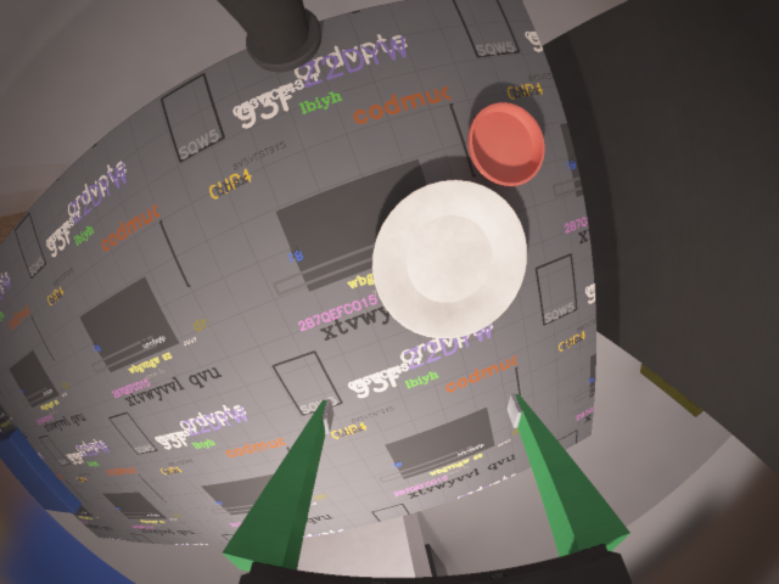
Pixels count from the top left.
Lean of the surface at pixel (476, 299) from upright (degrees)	68°
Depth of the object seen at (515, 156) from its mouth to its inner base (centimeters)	1.7 centimeters
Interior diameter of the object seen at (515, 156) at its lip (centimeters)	9.9 centimeters
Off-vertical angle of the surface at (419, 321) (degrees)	63°
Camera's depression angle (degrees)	70°
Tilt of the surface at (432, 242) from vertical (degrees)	90°
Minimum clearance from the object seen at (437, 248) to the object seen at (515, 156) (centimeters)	1.2 centimeters
